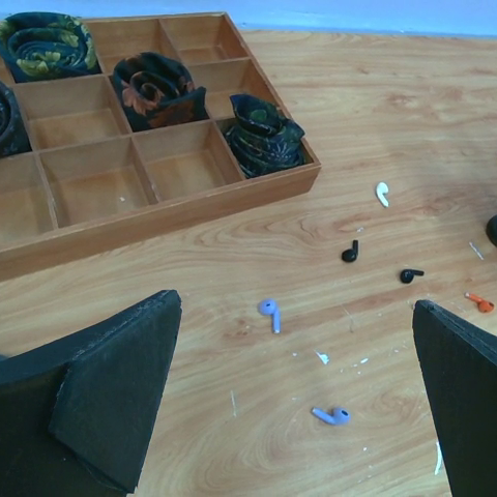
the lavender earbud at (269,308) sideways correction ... left 3 centimeters
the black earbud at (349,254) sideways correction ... right 6 centimeters
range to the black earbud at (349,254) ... 44 centimeters
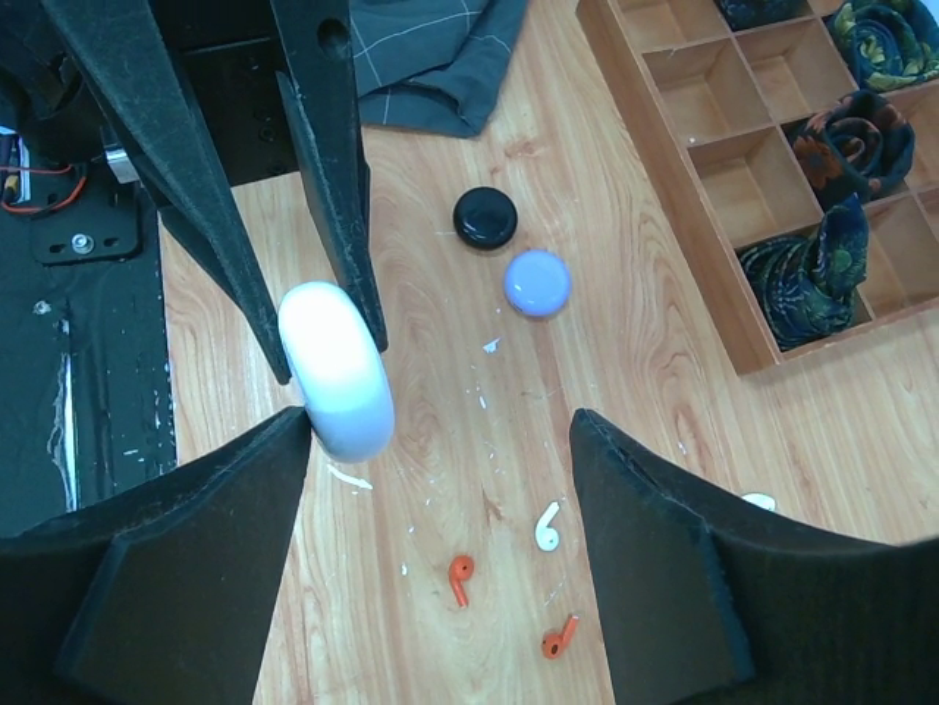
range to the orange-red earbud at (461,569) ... 38 centimeters
